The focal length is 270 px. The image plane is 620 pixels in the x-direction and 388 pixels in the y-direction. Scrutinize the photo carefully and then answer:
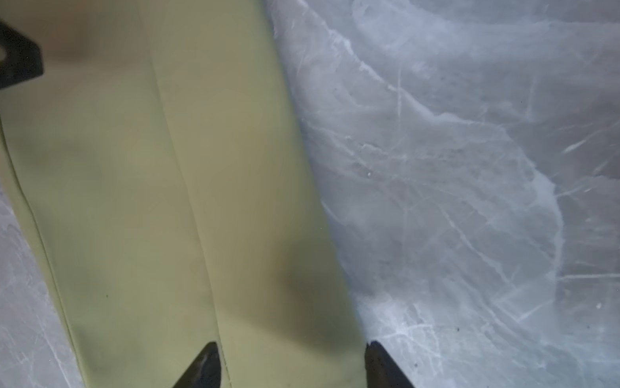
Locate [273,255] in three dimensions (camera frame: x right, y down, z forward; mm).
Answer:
(-21, 33, 150)

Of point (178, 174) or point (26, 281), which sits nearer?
point (178, 174)

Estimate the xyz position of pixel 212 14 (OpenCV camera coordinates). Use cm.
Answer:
(-6.2, -10.6, 16.8)

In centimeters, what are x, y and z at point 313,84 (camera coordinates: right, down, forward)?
(0.1, -6.3, 16.7)

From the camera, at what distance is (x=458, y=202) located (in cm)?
15.3

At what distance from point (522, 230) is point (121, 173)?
9.01 inches

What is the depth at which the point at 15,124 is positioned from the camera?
0.17m

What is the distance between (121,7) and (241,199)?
0.15 m

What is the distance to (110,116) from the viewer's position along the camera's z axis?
15.8cm

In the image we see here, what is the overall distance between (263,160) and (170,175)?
56 millimetres

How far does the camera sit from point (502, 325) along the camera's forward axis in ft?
0.47

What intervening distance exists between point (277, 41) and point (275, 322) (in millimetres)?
161

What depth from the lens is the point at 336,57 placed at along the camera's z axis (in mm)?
168

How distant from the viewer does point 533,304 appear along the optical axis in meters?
0.14

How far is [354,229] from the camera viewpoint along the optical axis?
0.16 meters

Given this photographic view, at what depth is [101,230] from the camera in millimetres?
156

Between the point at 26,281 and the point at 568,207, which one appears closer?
the point at 568,207

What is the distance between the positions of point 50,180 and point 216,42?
0.14 meters

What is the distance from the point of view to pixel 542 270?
14.6 cm

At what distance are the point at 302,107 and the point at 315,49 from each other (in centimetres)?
3.6
